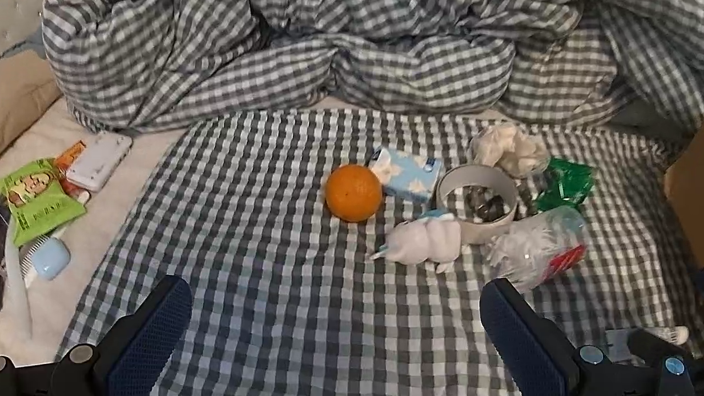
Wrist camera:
<question>Putting the green wrapper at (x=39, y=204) into the spot the tape roll currently occupies means moving it which way in the image, right or left?</question>
<answer>right</answer>
<question>In this photo, which edge of the tape roll faces toward the green wrapper: left or right?</question>
<answer>left</answer>
